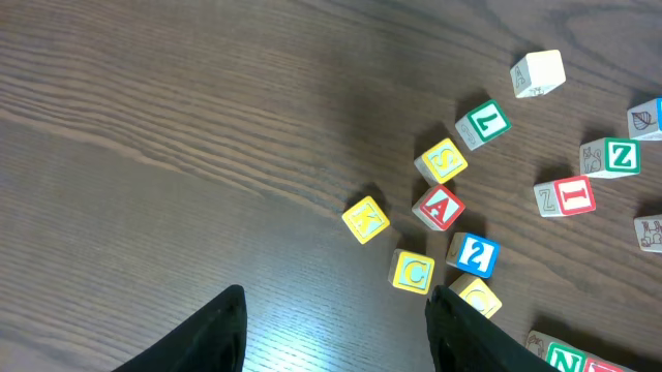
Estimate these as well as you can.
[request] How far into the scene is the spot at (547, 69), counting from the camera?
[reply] 29.2 cm
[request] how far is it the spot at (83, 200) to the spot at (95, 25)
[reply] 18.0 cm
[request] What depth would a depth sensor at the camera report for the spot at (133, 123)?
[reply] 32.6 cm
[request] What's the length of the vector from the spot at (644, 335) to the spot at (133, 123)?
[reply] 51.0 cm
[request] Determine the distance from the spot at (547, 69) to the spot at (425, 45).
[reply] 11.0 cm
